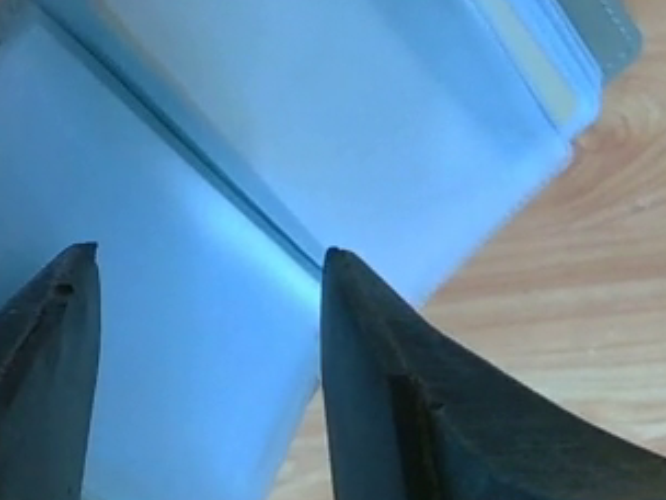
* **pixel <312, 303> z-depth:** 0.194 metres
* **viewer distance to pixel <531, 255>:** 0.229 metres
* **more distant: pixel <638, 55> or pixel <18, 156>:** Pixel <638, 55>
